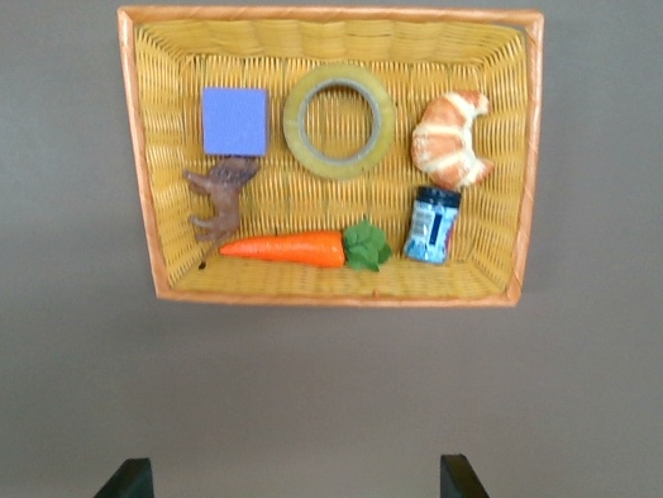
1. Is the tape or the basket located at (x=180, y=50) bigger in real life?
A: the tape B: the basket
B: the basket
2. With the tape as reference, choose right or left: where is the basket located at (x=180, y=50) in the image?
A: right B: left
B: left
